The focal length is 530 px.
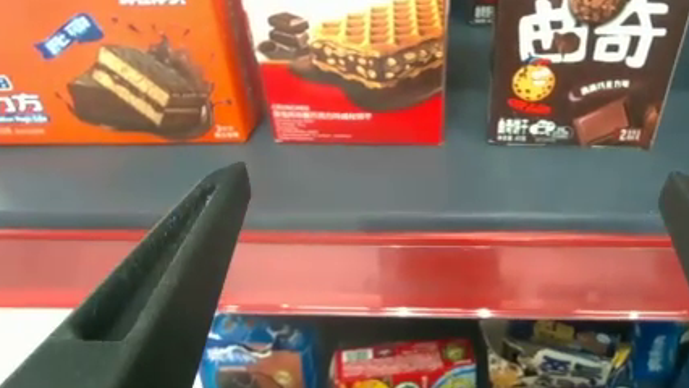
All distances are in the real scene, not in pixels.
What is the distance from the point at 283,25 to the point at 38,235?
0.513 ft

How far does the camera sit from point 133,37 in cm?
28.8

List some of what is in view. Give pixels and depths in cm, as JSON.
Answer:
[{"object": "red price rail", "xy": [445, 275], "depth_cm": 24.8}, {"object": "lower-shelf packets", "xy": [405, 380], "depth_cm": 55.3}]

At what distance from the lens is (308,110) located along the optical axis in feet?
0.974

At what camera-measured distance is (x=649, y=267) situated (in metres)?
0.232

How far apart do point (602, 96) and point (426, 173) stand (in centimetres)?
10.0

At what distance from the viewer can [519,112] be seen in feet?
0.920

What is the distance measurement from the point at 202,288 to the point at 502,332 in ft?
1.487

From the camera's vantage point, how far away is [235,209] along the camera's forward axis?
12.4cm

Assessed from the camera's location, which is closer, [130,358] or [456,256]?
[130,358]

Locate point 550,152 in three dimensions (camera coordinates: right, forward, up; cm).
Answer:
(11.3, 28.5, 2.3)

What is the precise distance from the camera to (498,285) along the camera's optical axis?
9.64 inches

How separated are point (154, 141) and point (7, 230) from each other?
84 millimetres

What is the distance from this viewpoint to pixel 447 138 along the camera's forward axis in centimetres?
30.4

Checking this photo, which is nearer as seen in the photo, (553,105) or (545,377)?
(553,105)

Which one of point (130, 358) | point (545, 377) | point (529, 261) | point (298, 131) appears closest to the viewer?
point (130, 358)

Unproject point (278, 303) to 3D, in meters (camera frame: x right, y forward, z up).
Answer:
(-0.031, 0.265, -0.053)

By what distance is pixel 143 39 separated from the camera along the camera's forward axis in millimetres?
288
